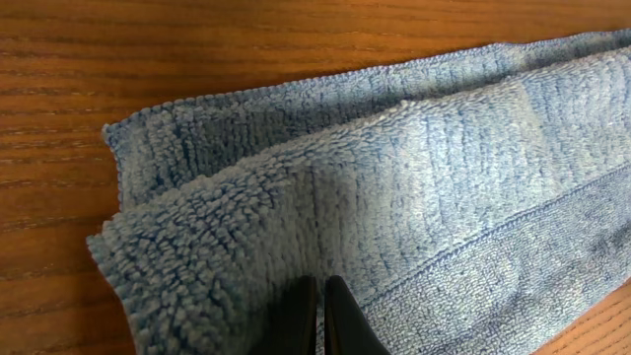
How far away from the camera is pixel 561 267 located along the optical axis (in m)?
0.140

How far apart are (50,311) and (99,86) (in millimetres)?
66

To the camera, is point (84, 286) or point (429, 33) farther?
point (429, 33)

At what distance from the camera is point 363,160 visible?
105mm

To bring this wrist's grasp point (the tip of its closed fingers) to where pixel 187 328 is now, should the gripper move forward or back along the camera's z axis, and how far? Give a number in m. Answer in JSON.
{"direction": "back", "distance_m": 0.020}

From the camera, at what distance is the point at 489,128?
12.9 cm

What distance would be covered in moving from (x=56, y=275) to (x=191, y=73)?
2.85 inches

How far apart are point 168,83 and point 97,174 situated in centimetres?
3.6

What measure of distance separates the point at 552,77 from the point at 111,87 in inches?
7.30

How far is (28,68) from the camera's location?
0.093 meters

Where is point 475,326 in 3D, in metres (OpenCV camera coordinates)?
(0.058, 0.055, 0.117)

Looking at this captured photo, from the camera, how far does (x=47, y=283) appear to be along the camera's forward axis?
86mm

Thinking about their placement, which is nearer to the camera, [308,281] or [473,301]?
[308,281]

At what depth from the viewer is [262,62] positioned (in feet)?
0.393

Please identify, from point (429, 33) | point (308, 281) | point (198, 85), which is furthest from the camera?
point (429, 33)

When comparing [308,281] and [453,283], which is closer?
[308,281]

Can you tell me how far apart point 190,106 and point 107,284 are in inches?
2.27

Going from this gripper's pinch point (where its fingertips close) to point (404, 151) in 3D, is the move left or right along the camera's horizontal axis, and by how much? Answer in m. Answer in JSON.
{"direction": "right", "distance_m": 0.031}

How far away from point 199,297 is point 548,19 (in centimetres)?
23.6

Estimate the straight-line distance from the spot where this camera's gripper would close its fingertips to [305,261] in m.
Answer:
0.009

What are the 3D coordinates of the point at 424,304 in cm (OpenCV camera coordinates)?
(3.7, 4.4, 11.2)

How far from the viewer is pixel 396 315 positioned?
108mm

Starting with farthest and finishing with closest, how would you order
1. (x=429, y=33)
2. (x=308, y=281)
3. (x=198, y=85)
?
1. (x=429, y=33)
2. (x=198, y=85)
3. (x=308, y=281)

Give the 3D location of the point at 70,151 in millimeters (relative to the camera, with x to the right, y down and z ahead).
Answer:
(-73, -8, 93)

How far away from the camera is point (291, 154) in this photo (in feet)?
0.317

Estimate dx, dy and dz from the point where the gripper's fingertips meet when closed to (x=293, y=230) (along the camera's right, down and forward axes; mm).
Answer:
(-6, -19, -2)

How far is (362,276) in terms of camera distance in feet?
0.346
